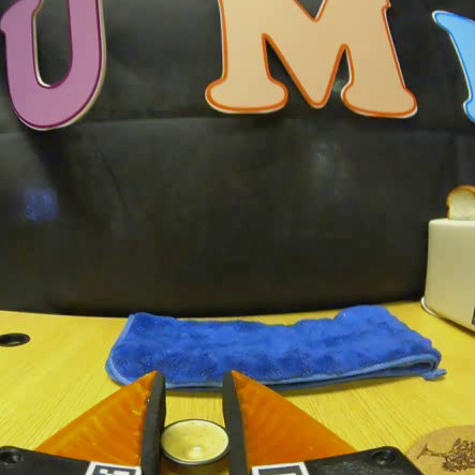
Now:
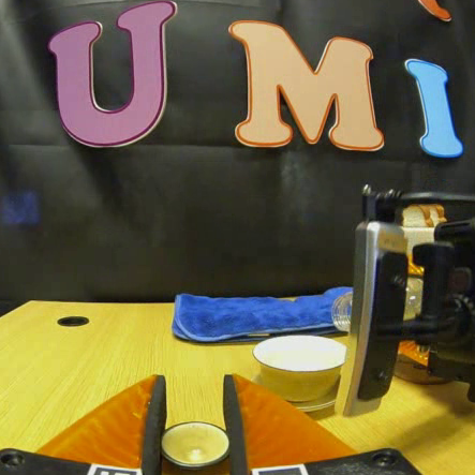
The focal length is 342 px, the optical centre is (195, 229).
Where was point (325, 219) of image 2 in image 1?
[343, 207]
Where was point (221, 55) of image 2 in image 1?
[189, 7]
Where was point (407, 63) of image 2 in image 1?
[436, 15]
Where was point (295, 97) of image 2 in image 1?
[289, 48]
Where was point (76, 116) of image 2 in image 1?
[23, 96]
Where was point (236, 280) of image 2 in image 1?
[221, 291]
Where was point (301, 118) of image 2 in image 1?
[300, 74]
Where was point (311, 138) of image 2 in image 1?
[316, 101]
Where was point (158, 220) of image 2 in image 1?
[117, 215]
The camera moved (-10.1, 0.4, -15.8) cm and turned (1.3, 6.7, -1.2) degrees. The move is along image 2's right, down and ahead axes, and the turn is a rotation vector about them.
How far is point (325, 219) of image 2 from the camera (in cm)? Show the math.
Same point in image 1: (343, 207)
Lens distortion: too large to triangulate
Depth ≈ 64.5 cm
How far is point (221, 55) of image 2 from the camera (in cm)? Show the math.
Same point in image 1: (189, 7)
Lens distortion: too large to triangulate
Depth ≈ 60.4 cm
